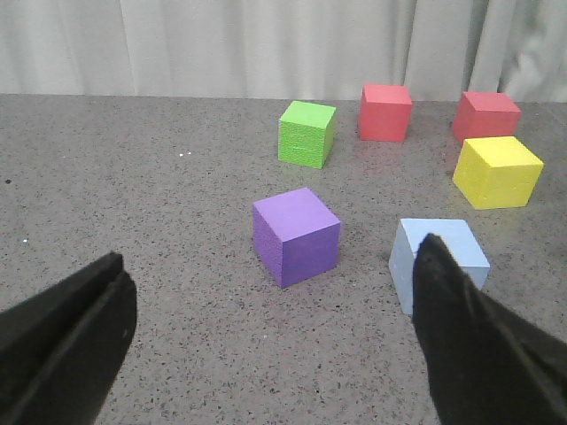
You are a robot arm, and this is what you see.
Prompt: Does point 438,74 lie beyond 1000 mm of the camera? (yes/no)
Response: no

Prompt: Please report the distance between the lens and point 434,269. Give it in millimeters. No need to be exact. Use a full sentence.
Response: The scene depth at point 434,269 is 98 mm.

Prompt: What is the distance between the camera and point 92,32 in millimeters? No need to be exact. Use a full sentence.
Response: Point 92,32 sits 669 mm from the camera.

